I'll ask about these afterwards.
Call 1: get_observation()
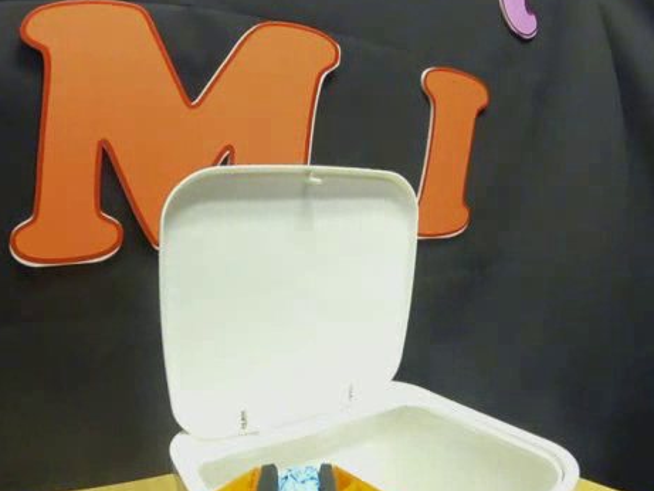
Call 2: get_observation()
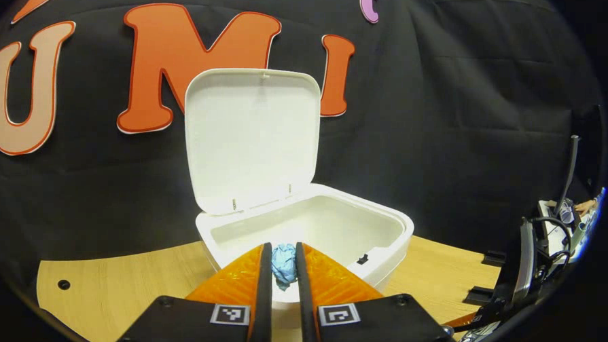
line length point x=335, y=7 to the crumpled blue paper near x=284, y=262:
0.578 m
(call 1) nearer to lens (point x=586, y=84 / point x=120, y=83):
point x=120, y=83
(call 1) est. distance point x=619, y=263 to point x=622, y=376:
0.227 m
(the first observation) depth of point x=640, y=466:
0.585 m
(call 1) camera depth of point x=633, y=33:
0.498 m
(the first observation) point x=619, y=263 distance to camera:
0.583 m
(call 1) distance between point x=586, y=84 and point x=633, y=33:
0.147 m
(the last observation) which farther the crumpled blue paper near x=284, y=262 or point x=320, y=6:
point x=320, y=6
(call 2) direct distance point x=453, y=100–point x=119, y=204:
0.884 m
